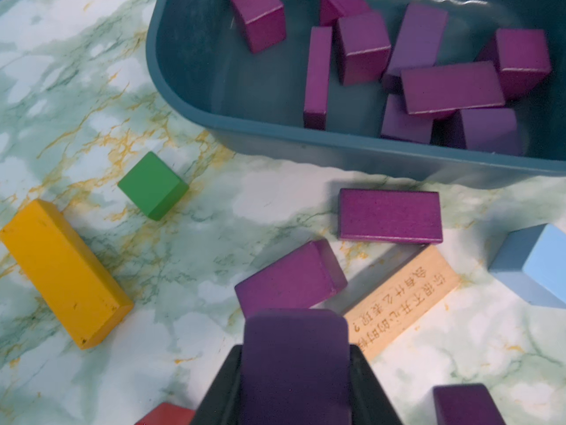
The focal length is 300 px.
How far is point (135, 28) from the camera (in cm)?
23.6
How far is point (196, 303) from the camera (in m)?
0.180
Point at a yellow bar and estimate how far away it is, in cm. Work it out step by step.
Position in the image: (80, 290)
Edges: (17, 213), (110, 330)
Span in the image = √((110 − 17)² + (330 − 213)²) = 149 px
Physical span ≈ 9.2 cm
Depth = focal length × physical span / span in the image = 300 × 9.2 / 149 = 18.5 cm
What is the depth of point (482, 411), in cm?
15.1
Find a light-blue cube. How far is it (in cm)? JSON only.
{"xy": [543, 265], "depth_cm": 15.0}
